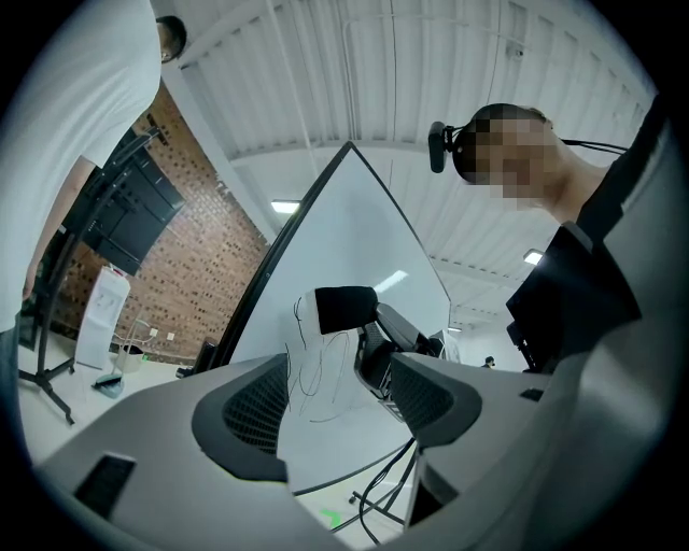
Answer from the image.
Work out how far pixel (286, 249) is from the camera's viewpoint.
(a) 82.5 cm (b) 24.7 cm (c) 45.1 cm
(b)
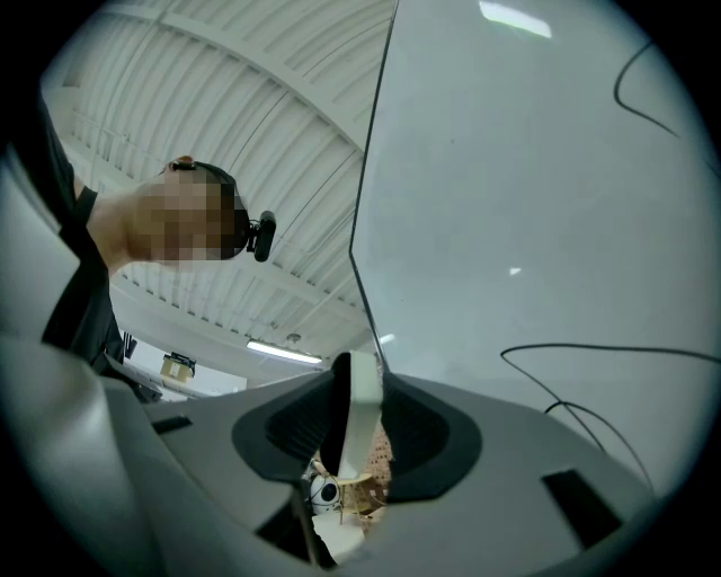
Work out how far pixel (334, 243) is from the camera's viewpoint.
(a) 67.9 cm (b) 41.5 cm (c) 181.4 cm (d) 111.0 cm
(c)
